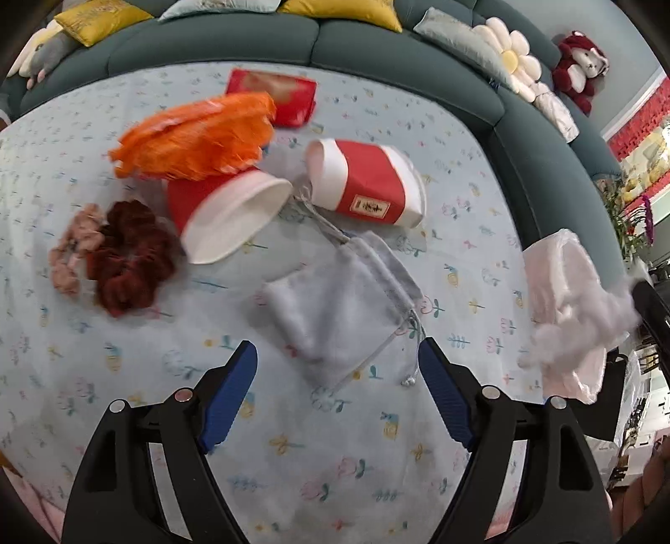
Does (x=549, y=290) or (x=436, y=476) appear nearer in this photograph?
(x=436, y=476)

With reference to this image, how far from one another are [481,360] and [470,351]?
0.02m

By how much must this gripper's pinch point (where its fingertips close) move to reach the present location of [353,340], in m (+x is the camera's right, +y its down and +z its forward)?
(0.012, 0.011, 0.038)

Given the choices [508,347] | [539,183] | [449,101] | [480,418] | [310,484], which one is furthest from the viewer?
[449,101]

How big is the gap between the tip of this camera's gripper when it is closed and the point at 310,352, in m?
0.04

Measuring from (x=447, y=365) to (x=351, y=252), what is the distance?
10.9cm

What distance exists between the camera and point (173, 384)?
0.13 meters

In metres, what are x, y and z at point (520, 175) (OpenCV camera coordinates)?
(0.565, -0.296, 0.600)

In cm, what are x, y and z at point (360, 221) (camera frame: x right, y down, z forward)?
(2.0, -4.1, 20.6)

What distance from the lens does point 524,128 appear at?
611 mm

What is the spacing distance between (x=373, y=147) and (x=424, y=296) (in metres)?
0.13

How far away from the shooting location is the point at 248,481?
11.5 cm

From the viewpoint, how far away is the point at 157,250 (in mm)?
138

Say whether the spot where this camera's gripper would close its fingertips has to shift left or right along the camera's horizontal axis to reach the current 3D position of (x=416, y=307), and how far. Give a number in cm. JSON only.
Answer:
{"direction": "right", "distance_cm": 6.2}

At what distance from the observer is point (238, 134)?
0.12 metres

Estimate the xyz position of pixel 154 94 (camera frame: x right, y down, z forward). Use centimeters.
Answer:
(-23.7, -23.2, 21.2)

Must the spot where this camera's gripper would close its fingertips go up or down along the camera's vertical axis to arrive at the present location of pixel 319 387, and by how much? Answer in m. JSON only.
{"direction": "down", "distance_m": 0.038}

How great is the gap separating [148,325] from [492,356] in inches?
10.74

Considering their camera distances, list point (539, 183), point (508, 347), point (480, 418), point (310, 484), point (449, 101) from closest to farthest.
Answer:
1. point (480, 418)
2. point (310, 484)
3. point (508, 347)
4. point (539, 183)
5. point (449, 101)

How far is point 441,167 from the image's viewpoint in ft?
0.87

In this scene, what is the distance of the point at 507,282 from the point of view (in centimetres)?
22.7

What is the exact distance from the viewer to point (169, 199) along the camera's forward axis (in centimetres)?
15.0

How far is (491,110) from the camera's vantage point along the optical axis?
0.66 metres

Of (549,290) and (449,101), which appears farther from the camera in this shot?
(449,101)

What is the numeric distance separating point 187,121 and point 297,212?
107mm

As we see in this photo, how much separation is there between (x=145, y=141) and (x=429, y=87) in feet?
2.65
